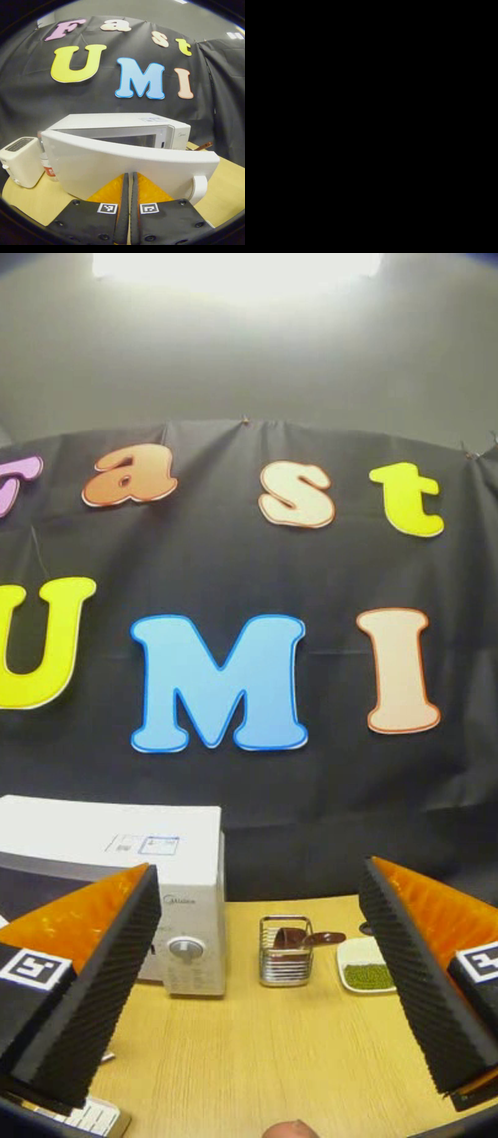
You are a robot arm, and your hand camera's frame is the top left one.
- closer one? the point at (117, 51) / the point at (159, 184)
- the point at (159, 184)
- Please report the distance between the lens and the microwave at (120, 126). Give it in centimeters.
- 28.0cm
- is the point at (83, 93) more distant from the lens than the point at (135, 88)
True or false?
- false
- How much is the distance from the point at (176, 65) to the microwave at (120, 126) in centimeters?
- 86.2cm
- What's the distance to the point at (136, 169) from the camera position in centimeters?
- 13.4cm
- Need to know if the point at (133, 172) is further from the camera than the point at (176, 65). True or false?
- false
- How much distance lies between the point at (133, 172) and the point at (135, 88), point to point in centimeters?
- 61.6cm
